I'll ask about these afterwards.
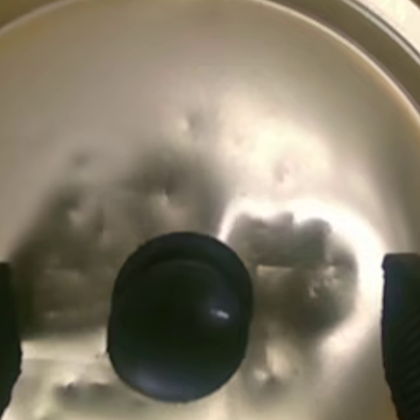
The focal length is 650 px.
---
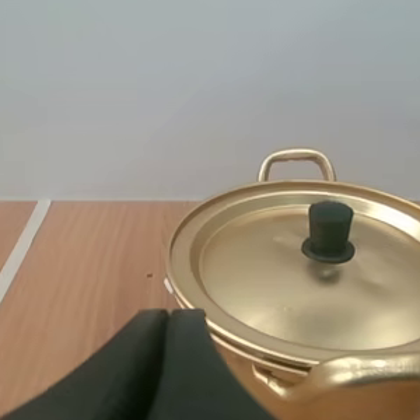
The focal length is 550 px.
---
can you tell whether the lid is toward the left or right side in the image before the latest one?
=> left
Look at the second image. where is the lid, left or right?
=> right
